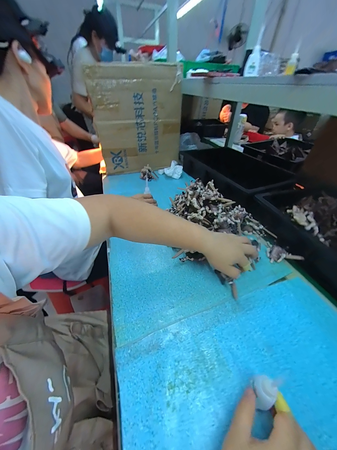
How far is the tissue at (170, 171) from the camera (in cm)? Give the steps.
Opposite edges: (158, 169), (180, 176)
Real size ≈ 11.6 cm
Size in the image = sqrt((180 - 158)^2 + (176 - 169)^2) = 23 px
Focal length ≈ 160 px
Distance = focal length * real size / size in the image = 160 * 11.6 / 23 = 80.7 cm
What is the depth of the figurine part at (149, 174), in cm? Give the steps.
Opposite edges: (139, 176), (157, 176)
Real size ≈ 8.5 cm
Size in the image = 157 - 139 = 18 px
Distance = focal length * real size / size in the image = 160 * 8.5 / 18 = 75.6 cm
